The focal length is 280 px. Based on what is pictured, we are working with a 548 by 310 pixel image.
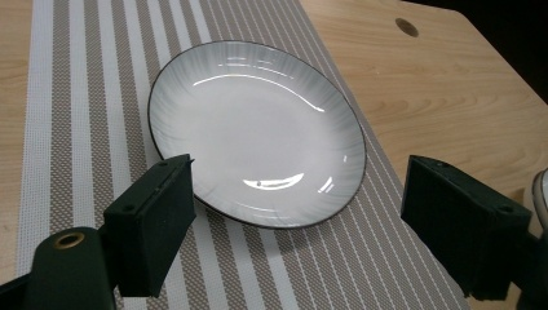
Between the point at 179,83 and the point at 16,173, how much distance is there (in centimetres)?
12.0

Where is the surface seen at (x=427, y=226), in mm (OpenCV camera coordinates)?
(47, 22, 86)

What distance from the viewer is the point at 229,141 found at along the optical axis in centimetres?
23.7

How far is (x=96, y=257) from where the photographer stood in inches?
2.19

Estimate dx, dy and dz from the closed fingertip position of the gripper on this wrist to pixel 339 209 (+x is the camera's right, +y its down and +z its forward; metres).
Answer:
(0.037, 0.032, 0.088)

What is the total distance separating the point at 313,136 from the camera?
264 millimetres

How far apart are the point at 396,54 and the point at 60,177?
435mm

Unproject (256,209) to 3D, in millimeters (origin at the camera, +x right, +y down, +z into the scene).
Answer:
(-13, 39, 202)

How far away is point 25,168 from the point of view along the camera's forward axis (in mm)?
173

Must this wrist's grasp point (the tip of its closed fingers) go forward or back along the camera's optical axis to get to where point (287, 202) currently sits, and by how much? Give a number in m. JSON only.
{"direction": "forward", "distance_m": 0.101}

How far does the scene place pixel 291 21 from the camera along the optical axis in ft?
1.20

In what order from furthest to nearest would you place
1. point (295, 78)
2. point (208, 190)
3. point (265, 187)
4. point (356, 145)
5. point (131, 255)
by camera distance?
point (295, 78) > point (356, 145) > point (265, 187) > point (208, 190) > point (131, 255)

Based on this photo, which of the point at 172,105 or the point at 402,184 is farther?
the point at 402,184

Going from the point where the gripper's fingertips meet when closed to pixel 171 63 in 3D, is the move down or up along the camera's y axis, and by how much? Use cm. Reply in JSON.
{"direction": "up", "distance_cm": 7.8}

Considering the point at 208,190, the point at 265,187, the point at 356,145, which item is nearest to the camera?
the point at 208,190

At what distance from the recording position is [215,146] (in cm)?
22.9

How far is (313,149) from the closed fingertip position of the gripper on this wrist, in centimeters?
14.6

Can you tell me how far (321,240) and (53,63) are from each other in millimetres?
249

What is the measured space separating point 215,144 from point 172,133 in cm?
3.5

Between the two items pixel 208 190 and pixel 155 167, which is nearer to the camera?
pixel 155 167

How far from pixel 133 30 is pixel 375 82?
0.929ft

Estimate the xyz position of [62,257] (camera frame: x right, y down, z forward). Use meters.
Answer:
(-0.042, 0.020, 0.055)

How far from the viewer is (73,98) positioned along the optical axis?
0.21 meters

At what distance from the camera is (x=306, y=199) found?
21.8cm

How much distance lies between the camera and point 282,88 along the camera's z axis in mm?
276

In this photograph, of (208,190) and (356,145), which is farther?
(356,145)

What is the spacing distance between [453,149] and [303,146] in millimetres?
219
